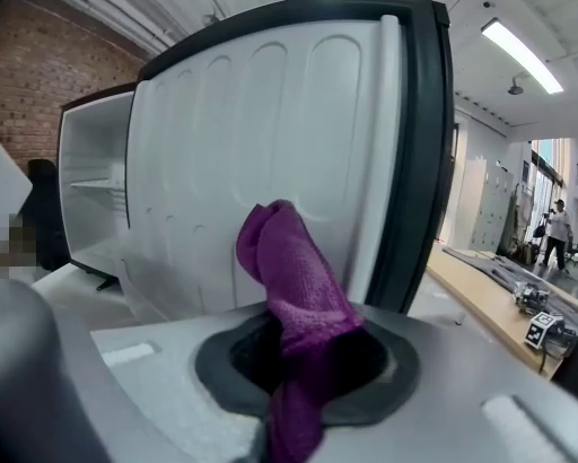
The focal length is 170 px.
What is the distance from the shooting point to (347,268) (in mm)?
112

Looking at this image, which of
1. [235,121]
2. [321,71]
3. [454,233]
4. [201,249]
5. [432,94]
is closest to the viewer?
[432,94]

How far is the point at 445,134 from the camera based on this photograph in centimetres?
6.8

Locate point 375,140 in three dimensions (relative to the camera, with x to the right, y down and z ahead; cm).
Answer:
(5.0, -5.4, 8.5)

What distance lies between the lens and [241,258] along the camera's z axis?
0.386ft

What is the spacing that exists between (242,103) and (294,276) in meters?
0.141

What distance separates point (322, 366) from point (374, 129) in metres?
0.137

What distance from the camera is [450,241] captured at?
91.27 inches

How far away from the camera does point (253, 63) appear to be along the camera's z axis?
0.352 ft

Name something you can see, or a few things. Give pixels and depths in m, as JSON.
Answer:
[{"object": "cloth", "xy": [289, 282], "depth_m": 0.088}, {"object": "liner", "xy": [251, 147], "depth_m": 0.125}]

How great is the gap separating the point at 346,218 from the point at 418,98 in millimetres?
88

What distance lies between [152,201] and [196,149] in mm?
110

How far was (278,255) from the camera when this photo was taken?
0.098m

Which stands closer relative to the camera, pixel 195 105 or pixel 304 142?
pixel 304 142

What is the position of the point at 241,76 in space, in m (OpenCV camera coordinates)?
(-0.046, -0.134, 0.115)

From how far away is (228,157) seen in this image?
136mm

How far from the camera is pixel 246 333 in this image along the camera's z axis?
0.071 meters
